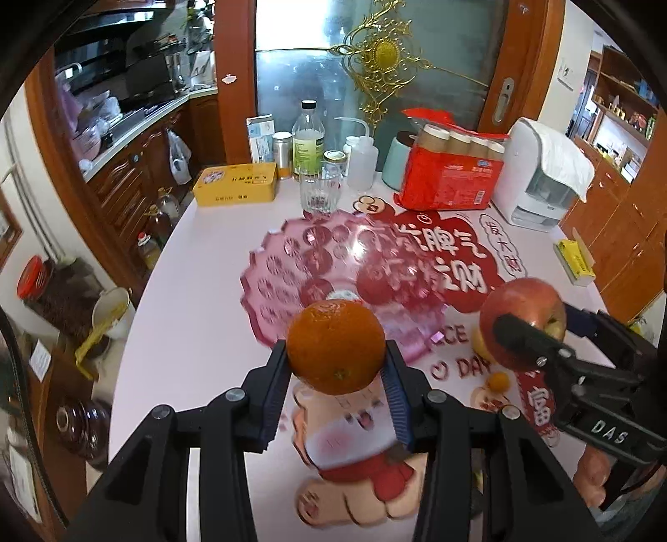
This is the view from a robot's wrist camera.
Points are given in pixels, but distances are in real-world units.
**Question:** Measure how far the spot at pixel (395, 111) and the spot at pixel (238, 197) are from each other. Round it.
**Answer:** 45 cm

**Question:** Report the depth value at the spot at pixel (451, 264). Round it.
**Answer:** 46 cm

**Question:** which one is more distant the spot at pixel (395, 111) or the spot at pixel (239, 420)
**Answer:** the spot at pixel (395, 111)

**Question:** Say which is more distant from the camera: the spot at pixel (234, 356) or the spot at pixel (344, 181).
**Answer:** the spot at pixel (344, 181)

